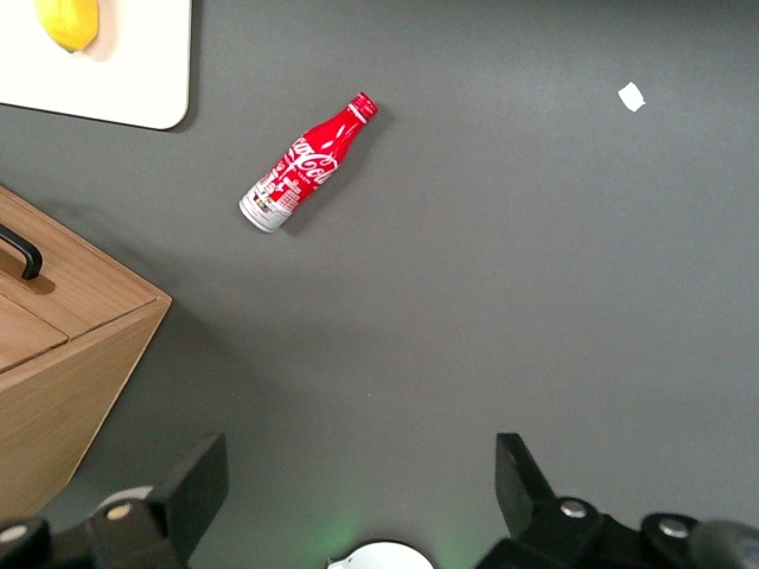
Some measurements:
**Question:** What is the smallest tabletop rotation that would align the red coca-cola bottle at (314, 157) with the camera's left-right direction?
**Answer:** About 43 deg

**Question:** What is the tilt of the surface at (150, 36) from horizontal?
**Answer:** About 1 deg

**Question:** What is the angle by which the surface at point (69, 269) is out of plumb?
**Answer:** About 0 deg

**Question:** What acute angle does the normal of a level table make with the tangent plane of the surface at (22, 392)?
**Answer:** About 3 deg

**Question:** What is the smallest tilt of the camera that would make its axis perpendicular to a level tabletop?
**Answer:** About 15 deg

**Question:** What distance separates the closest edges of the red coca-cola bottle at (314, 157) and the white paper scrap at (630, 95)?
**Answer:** About 266 millimeters

